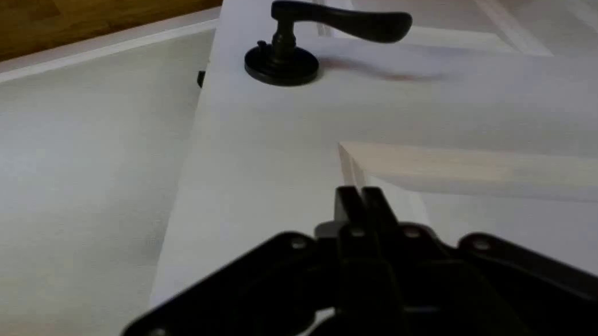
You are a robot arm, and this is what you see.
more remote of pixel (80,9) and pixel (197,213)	pixel (80,9)
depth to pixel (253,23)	18 inches
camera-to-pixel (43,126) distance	39 inches
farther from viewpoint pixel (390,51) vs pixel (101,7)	pixel (101,7)
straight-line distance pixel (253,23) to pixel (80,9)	44 inches
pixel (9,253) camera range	26 inches
